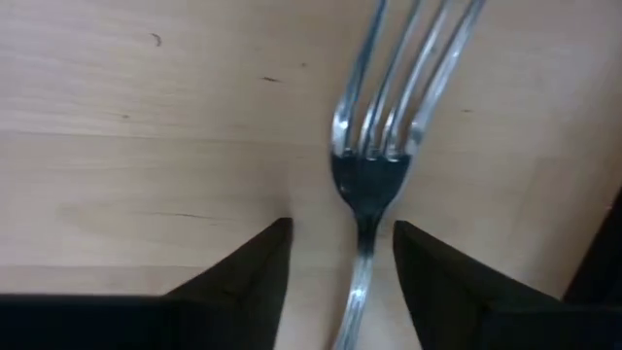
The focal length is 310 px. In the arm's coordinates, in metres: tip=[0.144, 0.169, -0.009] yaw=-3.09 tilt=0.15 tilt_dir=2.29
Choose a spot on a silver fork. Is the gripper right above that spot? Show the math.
Silver fork: at (370, 164)
Spot straight below the gripper: (342, 227)
Error right in the image ≈ 0.007 m
Error up in the image ≈ 0.026 m
Image right, in the arm's axes = (cos(yaw), sin(yaw)) = (cos(-3.09), sin(-3.09)) = (-0.999, -0.052)
Image up, in the arm's axes = (-sin(yaw), cos(yaw)) = (0.052, -0.999)
Move = error right × image right + error up × image up = 0.007 × (-0.999, -0.052) + 0.026 × (0.052, -0.999) = (-0.006, -0.026) m
Goal = tip + move = (0.144, 0.169) + (-0.006, -0.026) = (0.138, 0.143) m
Distance to move = √((-0.006)² + (-0.026)²) = 0.027 m
Lined up (within 0.02 m)? 0.027 ≥ 0.02, so no
